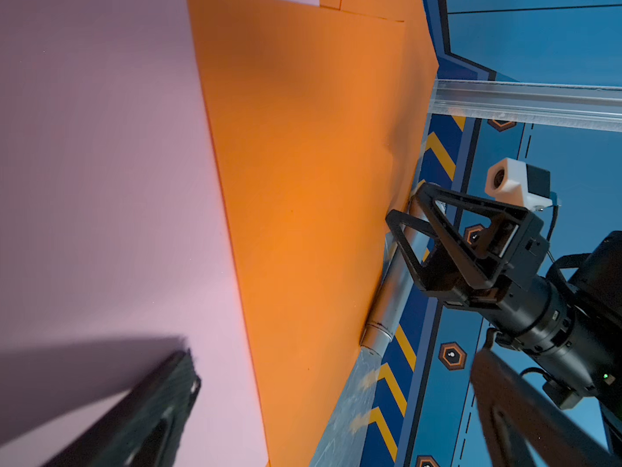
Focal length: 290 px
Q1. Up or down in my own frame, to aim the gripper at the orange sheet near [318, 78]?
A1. up

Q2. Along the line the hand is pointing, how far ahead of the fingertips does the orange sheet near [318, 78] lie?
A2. 79 millimeters

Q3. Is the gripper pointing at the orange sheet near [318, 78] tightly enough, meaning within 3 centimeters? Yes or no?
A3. no

